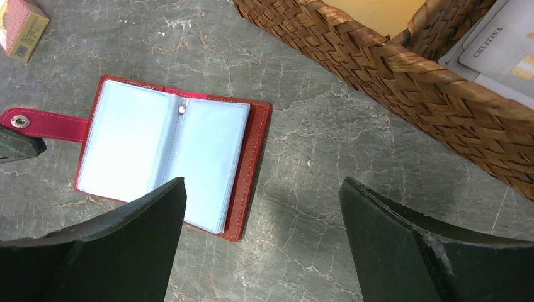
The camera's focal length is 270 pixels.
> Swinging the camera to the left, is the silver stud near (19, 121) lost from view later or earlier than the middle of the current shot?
Later.
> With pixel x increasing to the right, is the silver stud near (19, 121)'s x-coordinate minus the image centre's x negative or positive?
Negative.
